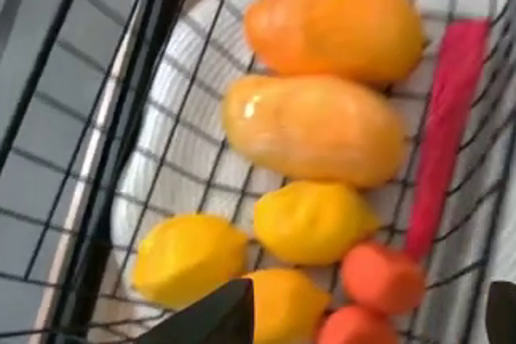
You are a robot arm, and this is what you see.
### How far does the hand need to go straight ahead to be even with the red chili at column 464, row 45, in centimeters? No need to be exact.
23 centimeters

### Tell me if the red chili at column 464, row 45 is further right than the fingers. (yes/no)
Yes

